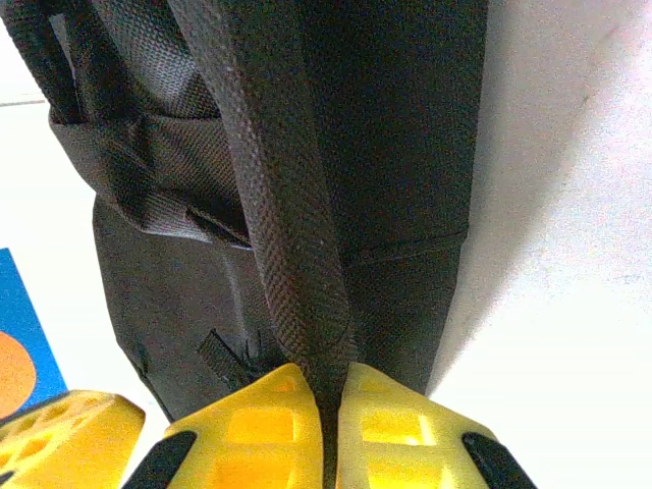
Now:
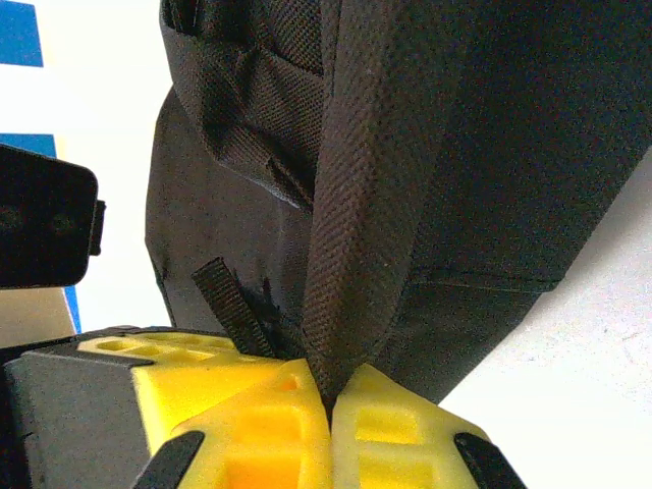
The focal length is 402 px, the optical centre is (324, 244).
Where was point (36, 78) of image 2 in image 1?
out of view
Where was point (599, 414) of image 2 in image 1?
[466, 380]
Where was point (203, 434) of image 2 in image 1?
on the gripper
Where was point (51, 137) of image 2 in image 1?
[6, 249]
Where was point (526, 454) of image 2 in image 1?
hidden
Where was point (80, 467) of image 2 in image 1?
out of view
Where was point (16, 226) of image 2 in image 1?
out of view
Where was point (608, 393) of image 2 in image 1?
[465, 362]
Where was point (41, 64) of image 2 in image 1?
out of view
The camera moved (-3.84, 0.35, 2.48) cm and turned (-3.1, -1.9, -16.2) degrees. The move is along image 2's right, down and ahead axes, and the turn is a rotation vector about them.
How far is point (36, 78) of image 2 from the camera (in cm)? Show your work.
Same point in image 1: out of view, so can't triangulate
Estimated depth ~ 64.7 cm
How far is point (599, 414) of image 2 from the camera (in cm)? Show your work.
Same point in image 1: (466, 380)
Lens distortion: small
With the camera's turn undone = (466, 380) rotated by (3.1, 1.9, 16.2) degrees = (438, 393)
Shift in x = 438 - 599 = -161 px
Pixels from centre = 438 - 324 = 114 px
Depth = (focal length * move right - pixels from centre * move ahead) / shift = (402 * (-3.84) - 114 * 2.48) / (-161) = (-1543.68 - 282.72) / (-161) = -1826.4 / (-161) = 11.3 cm
